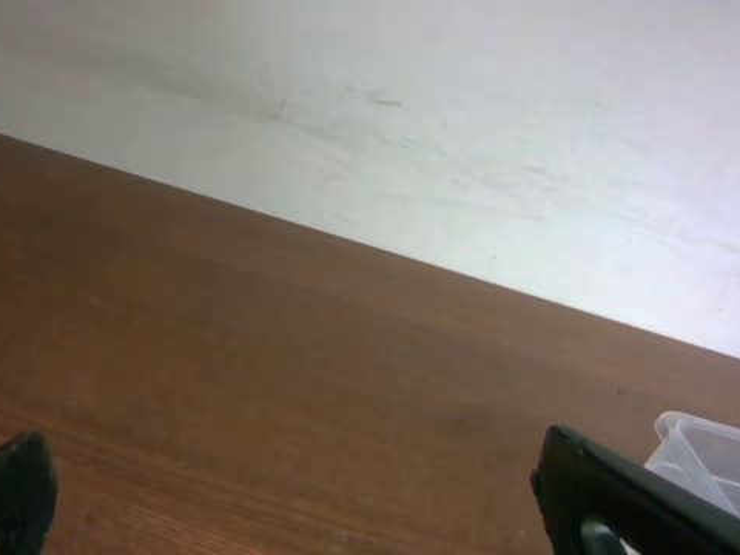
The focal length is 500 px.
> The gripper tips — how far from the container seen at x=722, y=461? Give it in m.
The container seen at x=722, y=461 is located 0.316 m from the end effector's fingertips.
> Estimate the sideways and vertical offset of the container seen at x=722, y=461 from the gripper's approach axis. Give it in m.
The alignment correction needed for the container seen at x=722, y=461 in the tool frame is 0.243 m to the right and 0.147 m down.
